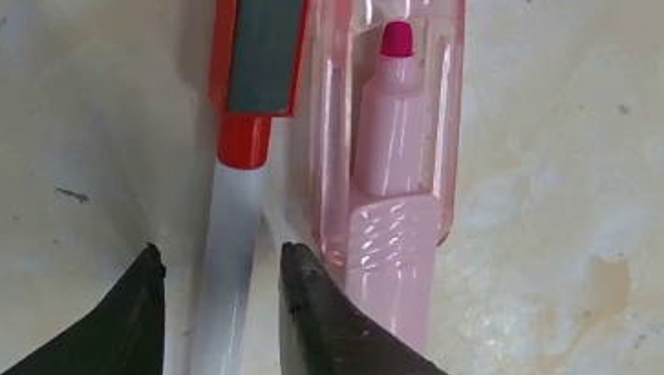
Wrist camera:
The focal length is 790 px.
> Give me the range from the camera to the surface at (150, 66).
0.132 m or so.
> camera-to-surface at (434, 333) minus camera-to-surface at (319, 249)?
Approximately 0.032 m.
> Is the surface at (535, 284) nearer to the camera than the surface at (258, 55), or the other way round?
The nearer one is the surface at (258, 55).
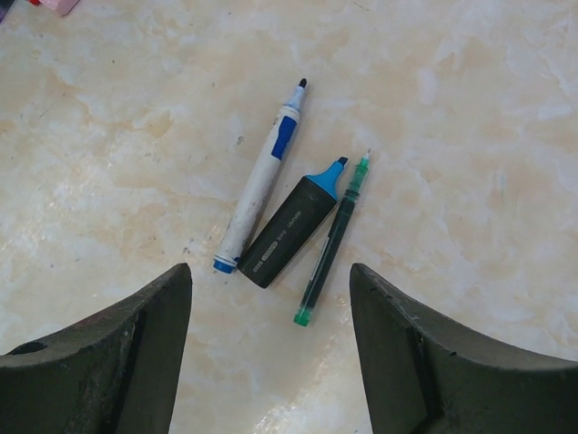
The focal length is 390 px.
> Give me the range from the camera to the surface at (242, 402).
0.253 m or so.
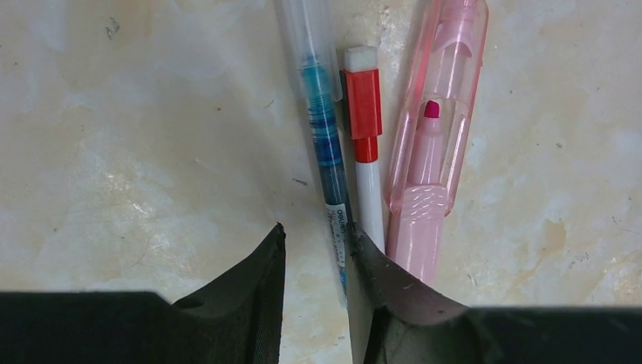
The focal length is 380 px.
> Give me the range from the camera to the surface at (608, 297).
0.200 m or so.
